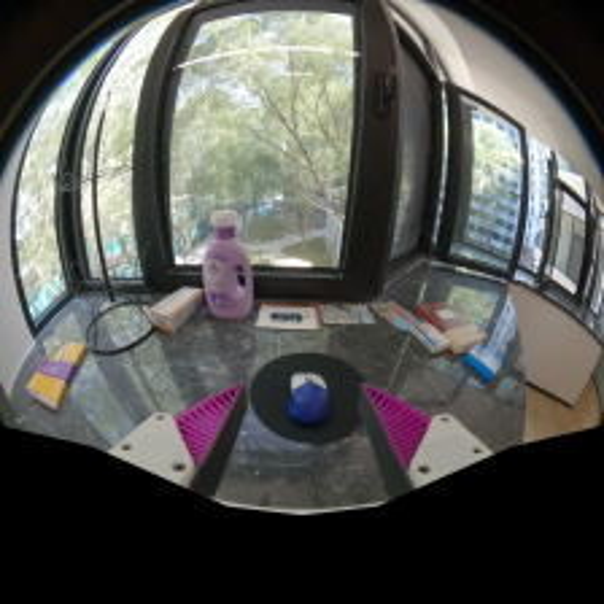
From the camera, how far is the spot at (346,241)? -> 24.9 inches
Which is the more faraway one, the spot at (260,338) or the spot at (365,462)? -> the spot at (260,338)
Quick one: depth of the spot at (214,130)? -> 19.3 inches
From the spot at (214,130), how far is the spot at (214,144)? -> 1.7 inches
